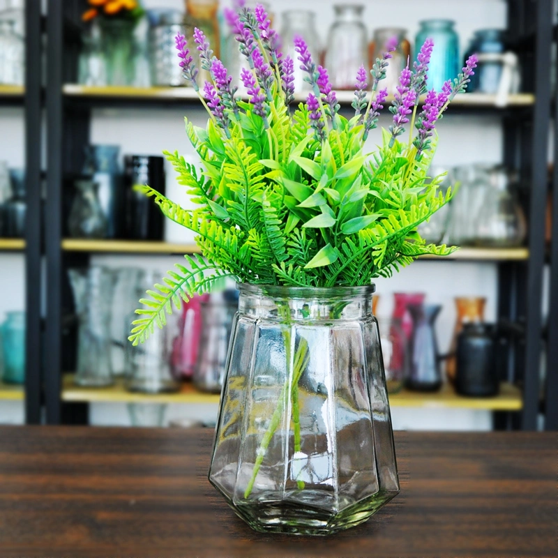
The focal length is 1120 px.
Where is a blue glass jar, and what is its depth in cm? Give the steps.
Position in the image: (440, 51)
Opposite edges: (436, 19), (441, 89)
Apparent size = sqrt((441 - 436)^2 + (89 - 19)^2) = 70 px
Physical size: about 16.7 cm
Depth = focal length * physical size / apparent size = 1120 * 16.7 / 70 = 267.2 cm
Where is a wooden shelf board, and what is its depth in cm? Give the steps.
Position in the image: (299, 97)
Opposite edges: (62, 91), (533, 101)
Apparent size = sqrt((533 - 62)^2 + (101 - 91)^2) = 471 px
Physical size: about 113.0 cm
Depth = focal length * physical size / apparent size = 1120 * 113.0 / 471 = 268.7 cm
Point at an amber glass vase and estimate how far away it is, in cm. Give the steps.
Position in the image: (464, 317)
Opposite edges: (448, 379), (473, 296)
Apparent size = sqrt((473 - 448)^2 + (379 - 296)^2) = 87 px
Physical size: about 21.6 cm
Depth = focal length * physical size / apparent size = 1120 * 21.6 / 87 = 278.1 cm
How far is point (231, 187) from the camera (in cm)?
138.1
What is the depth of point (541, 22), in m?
2.64
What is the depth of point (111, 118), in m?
2.91
